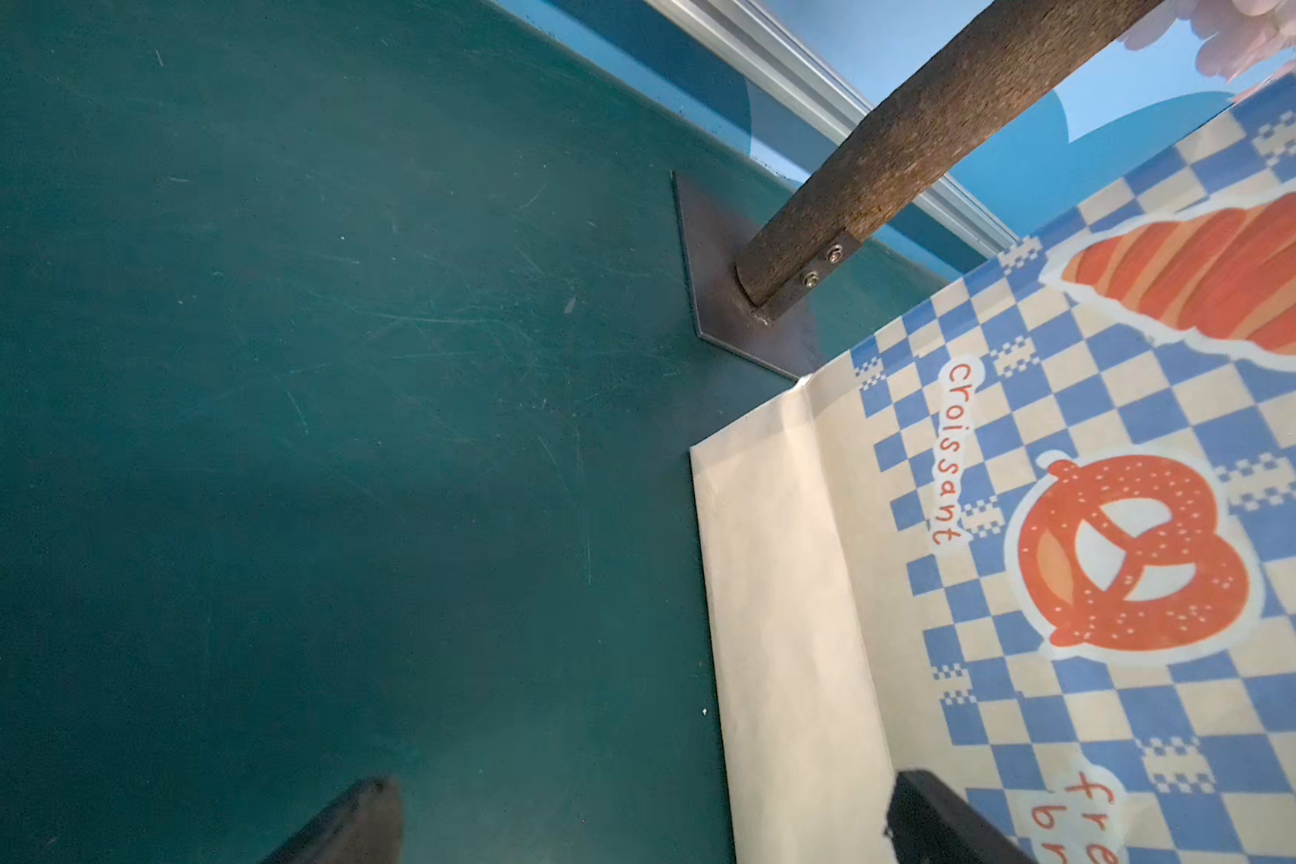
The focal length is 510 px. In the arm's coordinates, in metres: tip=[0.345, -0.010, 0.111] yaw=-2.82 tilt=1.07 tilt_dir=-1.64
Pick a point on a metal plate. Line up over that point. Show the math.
Metal plate: pixel (782, 345)
Spot straight below the gripper: (479, 769)
Offset right in the picture ≈ 0.181 m
Offset up in the picture ≈ 0.253 m
Picture right, in the arm's axes = (cos(yaw), sin(yaw)) = (cos(-2.82), sin(-2.82)) = (-0.949, -0.316)
Picture up, in the arm's axes = (-sin(yaw), cos(yaw)) = (0.316, -0.949)
Move = offset right × picture right + offset up × picture up = 0.181 × (-0.949, -0.316) + 0.253 × (0.316, -0.949) = (-0.092, -0.297) m
Target = tip + move = (0.345, -0.010) + (-0.092, -0.297) = (0.253, -0.307) m
Distance to move = √((-0.092)² + (-0.297)²) = 0.311 m
Lined up already (within 0.02 m)? 0.311 ≥ 0.02, so no
